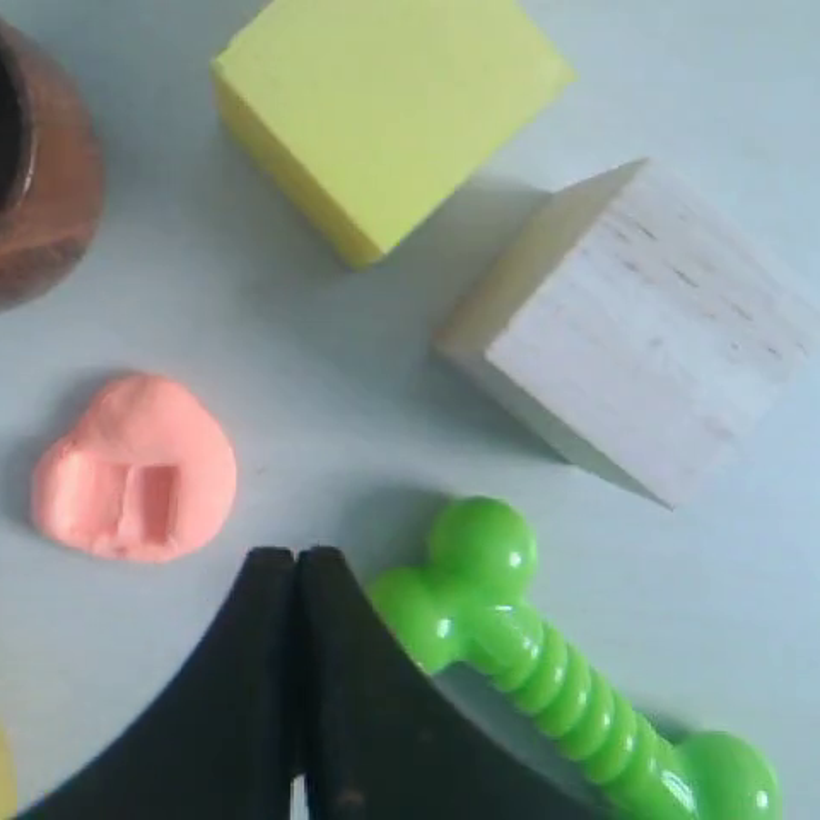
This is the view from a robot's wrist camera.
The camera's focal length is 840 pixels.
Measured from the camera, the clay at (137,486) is 24.8 centimeters away.
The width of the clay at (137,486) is 5.2 centimeters.
